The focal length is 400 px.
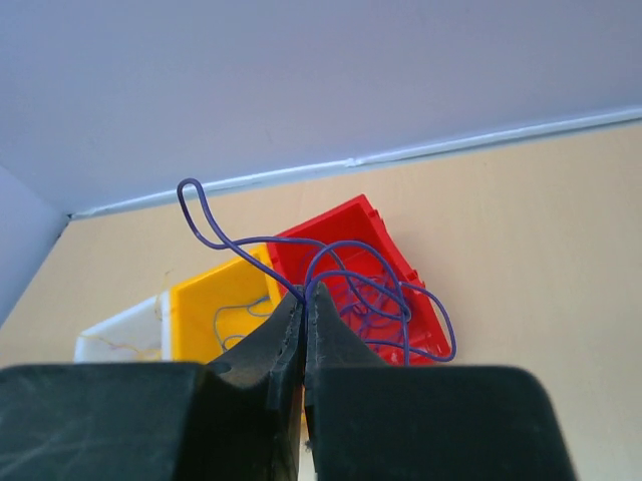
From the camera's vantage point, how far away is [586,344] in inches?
13.21

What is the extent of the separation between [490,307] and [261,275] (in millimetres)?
244

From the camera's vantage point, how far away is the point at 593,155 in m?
0.45

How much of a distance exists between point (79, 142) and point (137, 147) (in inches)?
4.04

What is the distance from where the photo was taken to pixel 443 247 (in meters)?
0.45

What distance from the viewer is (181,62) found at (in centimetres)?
50.7

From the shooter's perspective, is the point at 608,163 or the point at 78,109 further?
the point at 78,109

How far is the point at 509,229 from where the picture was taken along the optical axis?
430 mm

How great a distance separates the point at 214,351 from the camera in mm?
425

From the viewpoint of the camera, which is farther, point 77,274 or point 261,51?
point 77,274

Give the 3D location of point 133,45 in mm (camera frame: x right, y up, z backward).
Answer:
(-239, 250, -496)

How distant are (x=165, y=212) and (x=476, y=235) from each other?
505 millimetres

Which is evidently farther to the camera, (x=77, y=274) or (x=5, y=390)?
(x=77, y=274)

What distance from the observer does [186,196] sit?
68.6cm

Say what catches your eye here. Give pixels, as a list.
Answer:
- thin purple cable (360, 247)

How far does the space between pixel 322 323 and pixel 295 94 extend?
0.48 m

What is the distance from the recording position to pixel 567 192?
43.3 cm

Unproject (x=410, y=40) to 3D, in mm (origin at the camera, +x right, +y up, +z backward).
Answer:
(99, 229, -444)
